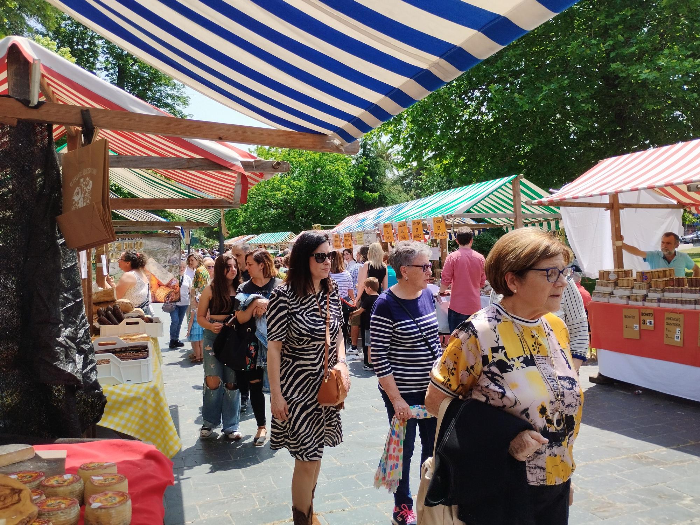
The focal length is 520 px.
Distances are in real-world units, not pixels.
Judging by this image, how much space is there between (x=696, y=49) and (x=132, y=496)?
17638mm

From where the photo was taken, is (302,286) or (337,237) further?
(337,237)

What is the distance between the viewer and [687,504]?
3691mm

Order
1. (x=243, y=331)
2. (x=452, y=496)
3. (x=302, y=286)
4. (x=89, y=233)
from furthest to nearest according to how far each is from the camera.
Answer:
(x=243, y=331) > (x=302, y=286) > (x=89, y=233) > (x=452, y=496)

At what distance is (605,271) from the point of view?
7559 mm

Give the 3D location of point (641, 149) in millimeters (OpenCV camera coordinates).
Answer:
(9145, -3549, 16297)

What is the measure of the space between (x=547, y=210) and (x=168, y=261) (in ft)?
32.1

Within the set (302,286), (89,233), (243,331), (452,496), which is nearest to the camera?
(452,496)

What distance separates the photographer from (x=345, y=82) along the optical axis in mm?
3078

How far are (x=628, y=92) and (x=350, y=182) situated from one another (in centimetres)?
2627

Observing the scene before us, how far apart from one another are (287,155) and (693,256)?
27.9 metres

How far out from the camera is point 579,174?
1677cm

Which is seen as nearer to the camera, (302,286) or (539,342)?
(539,342)

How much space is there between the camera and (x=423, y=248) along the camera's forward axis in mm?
3482

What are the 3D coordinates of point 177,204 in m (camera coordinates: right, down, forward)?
(-1.34, -0.45, 4.05)

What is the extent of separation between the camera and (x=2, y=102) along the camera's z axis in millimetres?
2395

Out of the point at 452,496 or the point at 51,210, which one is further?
the point at 51,210

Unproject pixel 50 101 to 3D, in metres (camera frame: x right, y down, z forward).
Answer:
(-1.74, -0.94, 3.02)

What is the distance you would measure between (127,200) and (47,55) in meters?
1.40

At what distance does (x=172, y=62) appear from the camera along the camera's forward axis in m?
4.05

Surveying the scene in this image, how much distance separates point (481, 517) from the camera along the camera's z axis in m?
1.83

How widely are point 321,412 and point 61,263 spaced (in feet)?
5.57

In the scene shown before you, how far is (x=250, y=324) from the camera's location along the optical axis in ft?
16.5
